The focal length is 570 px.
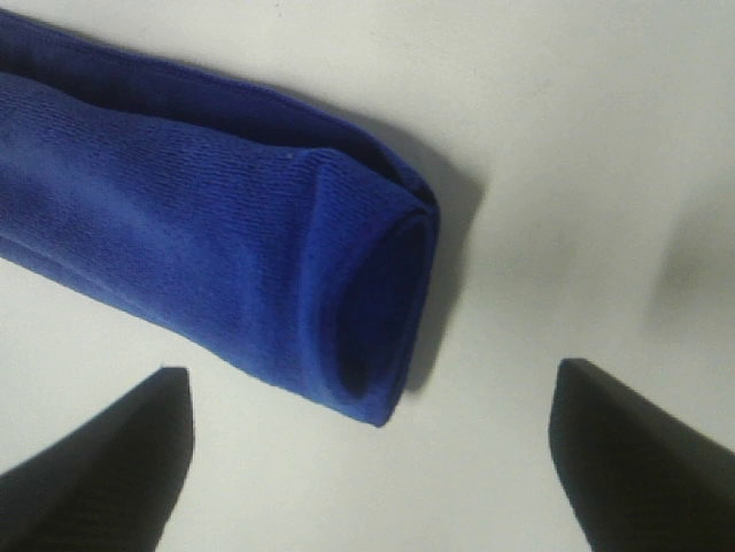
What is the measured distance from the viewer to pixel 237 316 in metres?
0.167

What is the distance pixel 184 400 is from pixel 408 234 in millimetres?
74

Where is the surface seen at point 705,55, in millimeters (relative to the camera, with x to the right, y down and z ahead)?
(80, -48, 138)

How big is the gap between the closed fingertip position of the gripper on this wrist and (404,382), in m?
0.065

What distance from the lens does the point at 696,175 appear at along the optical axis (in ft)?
0.474

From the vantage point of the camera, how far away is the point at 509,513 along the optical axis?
187 mm

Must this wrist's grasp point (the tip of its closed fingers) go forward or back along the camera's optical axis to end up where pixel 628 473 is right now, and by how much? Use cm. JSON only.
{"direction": "back", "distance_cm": 3.0}

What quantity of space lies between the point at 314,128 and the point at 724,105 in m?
0.108

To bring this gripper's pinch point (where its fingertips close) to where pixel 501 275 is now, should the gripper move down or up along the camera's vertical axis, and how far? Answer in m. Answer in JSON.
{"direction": "up", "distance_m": 0.026}

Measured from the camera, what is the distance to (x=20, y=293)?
252mm

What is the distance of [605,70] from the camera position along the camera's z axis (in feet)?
0.481

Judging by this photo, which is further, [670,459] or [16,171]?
[16,171]

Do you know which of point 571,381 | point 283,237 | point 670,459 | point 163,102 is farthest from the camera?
point 163,102

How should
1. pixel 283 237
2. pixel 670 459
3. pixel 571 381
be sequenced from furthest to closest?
pixel 283 237 → pixel 571 381 → pixel 670 459

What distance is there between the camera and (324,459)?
21.0 cm

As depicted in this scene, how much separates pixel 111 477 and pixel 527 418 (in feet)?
0.416

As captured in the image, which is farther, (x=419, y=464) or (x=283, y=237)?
(x=419, y=464)

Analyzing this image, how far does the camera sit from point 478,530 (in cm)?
19.3

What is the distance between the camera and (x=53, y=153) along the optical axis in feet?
0.589

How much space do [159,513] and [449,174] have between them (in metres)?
0.113

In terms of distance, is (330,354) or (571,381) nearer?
(571,381)

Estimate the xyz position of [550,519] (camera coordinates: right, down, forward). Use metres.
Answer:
(0.057, 0.082, 0.181)

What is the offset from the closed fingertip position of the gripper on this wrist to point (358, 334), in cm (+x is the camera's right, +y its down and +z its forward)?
(-0.3, -0.9, 4.4)

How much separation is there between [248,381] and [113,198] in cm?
8.3

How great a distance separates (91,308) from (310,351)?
12.6 centimetres

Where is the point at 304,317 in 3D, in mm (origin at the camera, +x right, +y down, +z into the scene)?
(-17, 17, 157)

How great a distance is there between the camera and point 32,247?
0.199 m
